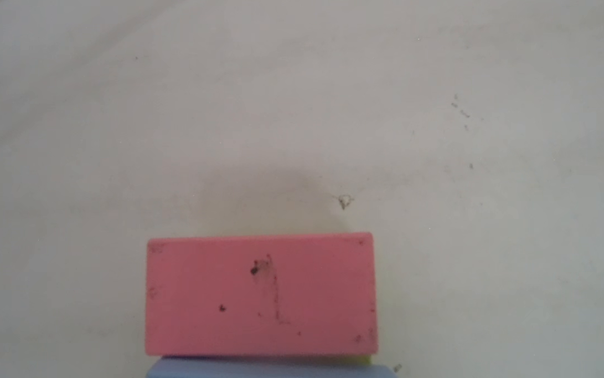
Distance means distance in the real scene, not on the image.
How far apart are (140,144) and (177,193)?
22 mm

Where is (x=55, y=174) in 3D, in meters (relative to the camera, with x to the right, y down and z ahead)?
(-0.092, -0.005, 0.131)

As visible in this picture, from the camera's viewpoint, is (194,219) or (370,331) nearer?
(370,331)

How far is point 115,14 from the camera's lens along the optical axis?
0.14 metres

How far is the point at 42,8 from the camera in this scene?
14.1 cm

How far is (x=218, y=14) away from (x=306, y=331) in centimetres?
11.0

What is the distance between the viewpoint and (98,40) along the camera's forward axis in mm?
139

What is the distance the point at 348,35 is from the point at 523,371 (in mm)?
118

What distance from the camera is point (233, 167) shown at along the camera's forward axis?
0.13 meters

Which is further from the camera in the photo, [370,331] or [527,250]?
[527,250]

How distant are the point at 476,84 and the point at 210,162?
0.10 m

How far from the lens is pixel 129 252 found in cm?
12.7

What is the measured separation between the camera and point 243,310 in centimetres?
9.5

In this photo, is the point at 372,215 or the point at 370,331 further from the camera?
the point at 372,215

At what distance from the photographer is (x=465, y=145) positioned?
0.428 feet

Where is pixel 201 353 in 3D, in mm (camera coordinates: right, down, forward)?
(-26, 40, 94)

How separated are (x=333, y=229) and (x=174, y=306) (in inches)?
2.22

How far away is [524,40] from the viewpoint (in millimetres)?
136

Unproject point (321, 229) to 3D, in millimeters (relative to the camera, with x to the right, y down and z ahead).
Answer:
(6, 13, 127)

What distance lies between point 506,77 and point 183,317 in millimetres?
127

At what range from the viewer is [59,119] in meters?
0.13
